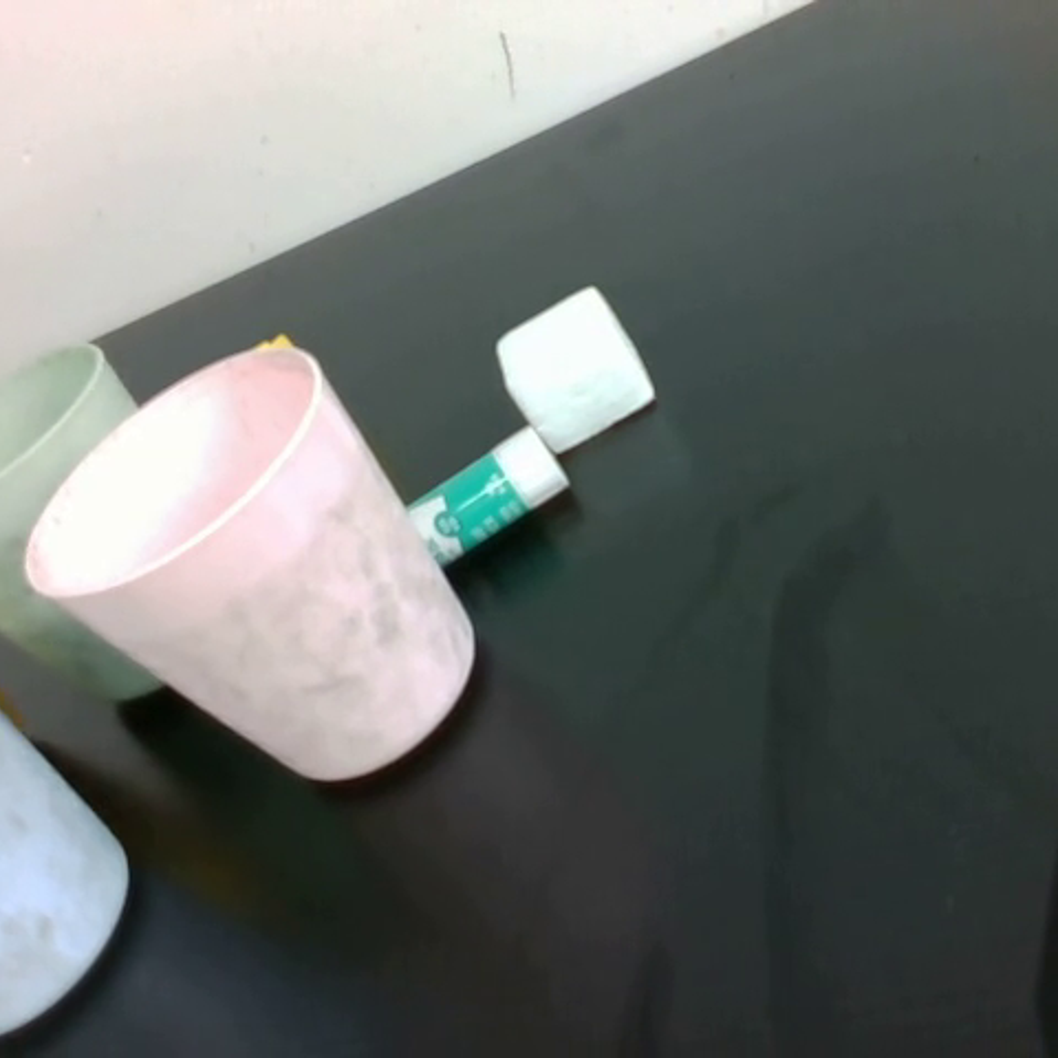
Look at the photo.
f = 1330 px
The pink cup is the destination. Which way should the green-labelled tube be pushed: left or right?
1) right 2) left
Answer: 2
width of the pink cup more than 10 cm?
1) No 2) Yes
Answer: 1
